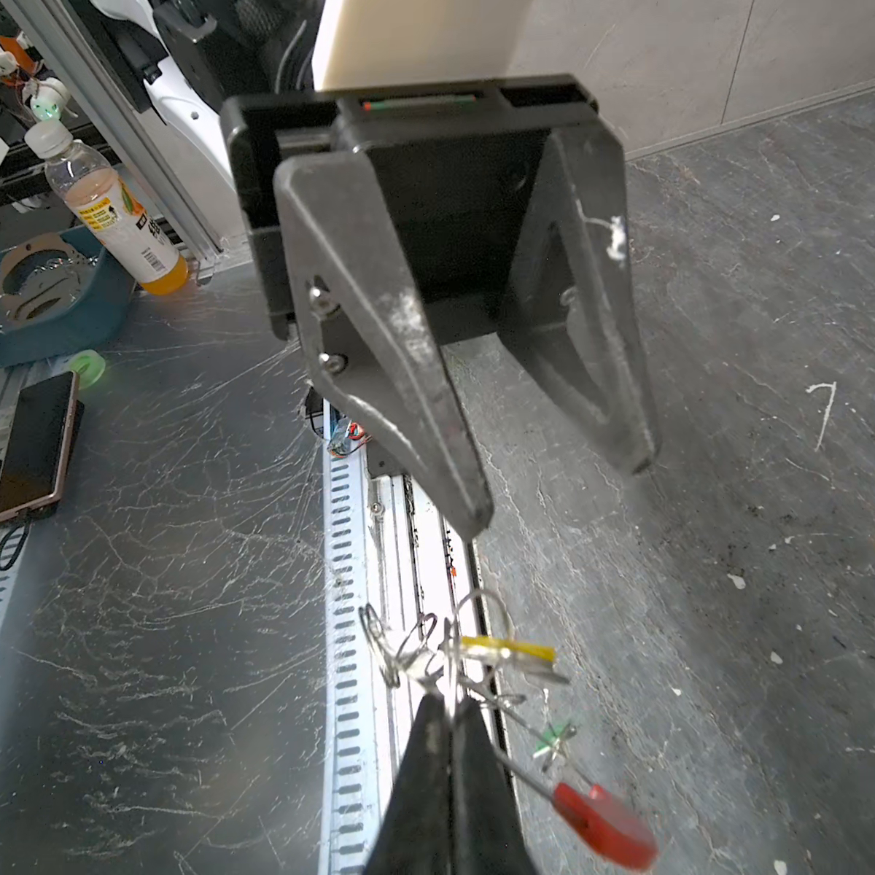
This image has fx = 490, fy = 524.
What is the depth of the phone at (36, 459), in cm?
55.7
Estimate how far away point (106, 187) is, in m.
0.563
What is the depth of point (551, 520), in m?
0.420
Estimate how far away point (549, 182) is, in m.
0.133
